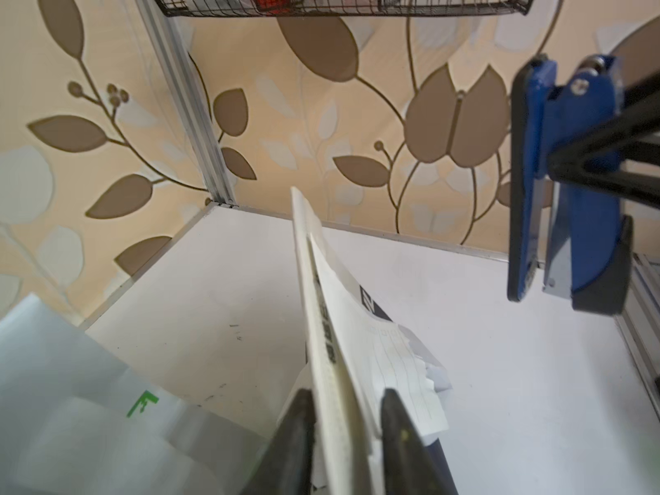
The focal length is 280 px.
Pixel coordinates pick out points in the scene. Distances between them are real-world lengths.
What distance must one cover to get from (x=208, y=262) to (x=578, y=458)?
539 millimetres

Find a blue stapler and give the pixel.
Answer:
(553, 192)

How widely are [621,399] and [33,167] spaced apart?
2.419 feet

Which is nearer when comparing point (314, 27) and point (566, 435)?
point (566, 435)

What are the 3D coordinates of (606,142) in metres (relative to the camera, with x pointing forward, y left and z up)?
(0.124, -0.134, 0.047)

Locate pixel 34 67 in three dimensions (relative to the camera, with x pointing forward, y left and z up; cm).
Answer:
(34.8, 34.6, 19.8)

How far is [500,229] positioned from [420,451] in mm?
522

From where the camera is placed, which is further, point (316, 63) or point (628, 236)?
point (316, 63)

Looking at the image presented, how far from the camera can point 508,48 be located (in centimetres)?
33.5

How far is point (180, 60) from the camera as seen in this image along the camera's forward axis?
488 mm

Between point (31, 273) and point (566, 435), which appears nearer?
point (566, 435)

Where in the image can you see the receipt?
(381, 355)

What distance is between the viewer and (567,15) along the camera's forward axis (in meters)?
0.299

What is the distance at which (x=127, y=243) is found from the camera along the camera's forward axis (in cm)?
48.3

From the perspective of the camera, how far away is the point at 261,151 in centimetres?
56.9

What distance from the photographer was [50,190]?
1.246ft

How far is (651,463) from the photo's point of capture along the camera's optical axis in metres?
0.250

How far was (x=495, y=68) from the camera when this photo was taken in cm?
35.3

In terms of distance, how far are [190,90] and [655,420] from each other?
78.1cm
